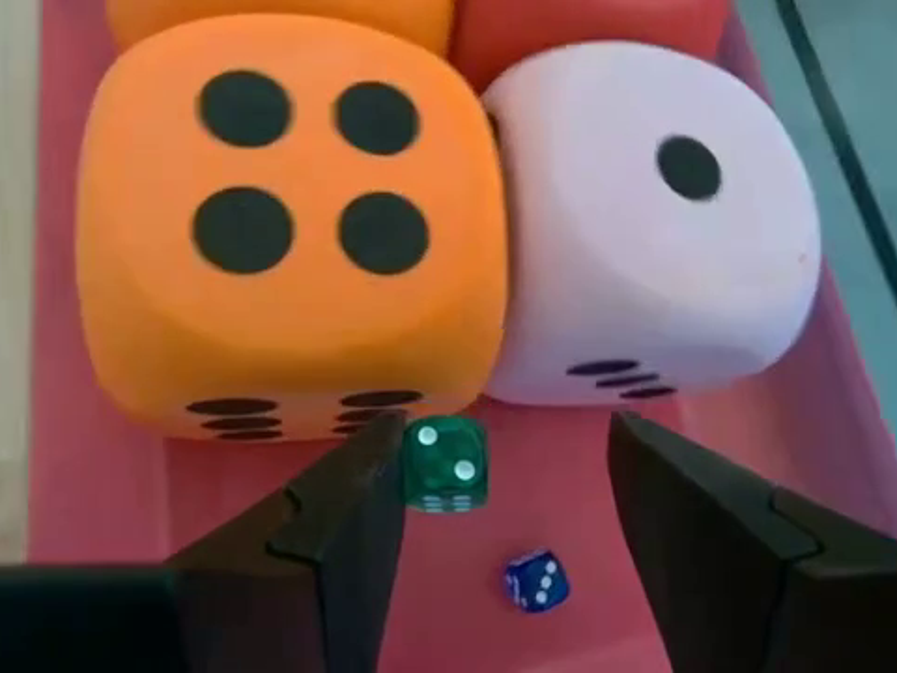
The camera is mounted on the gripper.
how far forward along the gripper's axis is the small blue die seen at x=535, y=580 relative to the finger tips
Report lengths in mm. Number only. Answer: 42
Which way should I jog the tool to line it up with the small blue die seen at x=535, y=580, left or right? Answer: right
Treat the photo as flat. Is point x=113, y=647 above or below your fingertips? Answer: below
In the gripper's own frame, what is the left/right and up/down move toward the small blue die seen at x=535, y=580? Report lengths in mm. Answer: 11 to the right, then 71 down
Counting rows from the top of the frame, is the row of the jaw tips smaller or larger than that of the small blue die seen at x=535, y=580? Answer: smaller
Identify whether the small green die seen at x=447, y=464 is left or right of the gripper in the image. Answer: left
